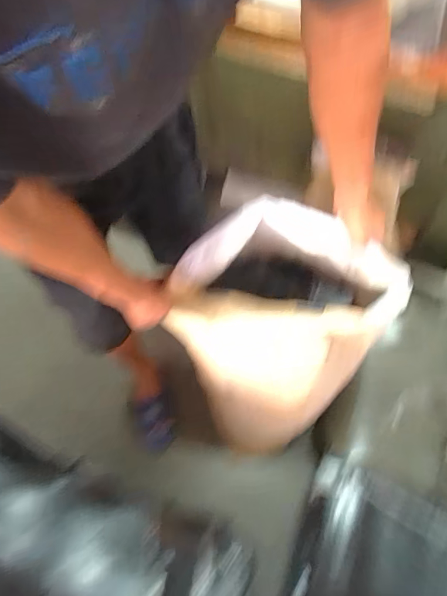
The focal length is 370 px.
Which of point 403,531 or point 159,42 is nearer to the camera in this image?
point 159,42

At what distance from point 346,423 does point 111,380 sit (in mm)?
701

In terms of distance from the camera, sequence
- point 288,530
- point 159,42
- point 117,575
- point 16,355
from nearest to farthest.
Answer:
point 159,42 → point 117,575 → point 288,530 → point 16,355

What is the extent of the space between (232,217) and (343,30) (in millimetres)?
392

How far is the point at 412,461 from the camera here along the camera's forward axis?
89.8 cm

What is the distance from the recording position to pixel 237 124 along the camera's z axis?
4.311ft

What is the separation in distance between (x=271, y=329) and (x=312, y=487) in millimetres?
524

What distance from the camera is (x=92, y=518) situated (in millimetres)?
639

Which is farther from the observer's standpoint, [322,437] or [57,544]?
[322,437]

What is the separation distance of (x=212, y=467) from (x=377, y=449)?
436 millimetres

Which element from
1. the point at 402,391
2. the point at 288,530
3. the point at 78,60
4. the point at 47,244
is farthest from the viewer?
the point at 402,391

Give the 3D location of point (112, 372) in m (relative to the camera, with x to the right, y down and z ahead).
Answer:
(-0.348, 0.233, 1.157)

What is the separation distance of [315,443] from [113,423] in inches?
22.88

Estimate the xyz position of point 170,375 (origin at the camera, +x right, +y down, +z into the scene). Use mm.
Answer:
(-164, 241, 1151)

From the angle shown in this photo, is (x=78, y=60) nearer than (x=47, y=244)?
Yes

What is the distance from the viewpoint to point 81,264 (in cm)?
47.6

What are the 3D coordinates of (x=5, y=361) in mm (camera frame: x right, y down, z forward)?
(-920, 266, 1553)

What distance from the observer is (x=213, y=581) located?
0.63 m

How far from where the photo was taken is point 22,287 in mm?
1706

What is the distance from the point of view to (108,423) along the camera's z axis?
108.2cm

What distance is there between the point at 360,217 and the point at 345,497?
618 millimetres

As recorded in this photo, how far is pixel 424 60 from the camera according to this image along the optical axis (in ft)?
2.01

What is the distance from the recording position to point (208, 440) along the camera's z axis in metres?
1.06
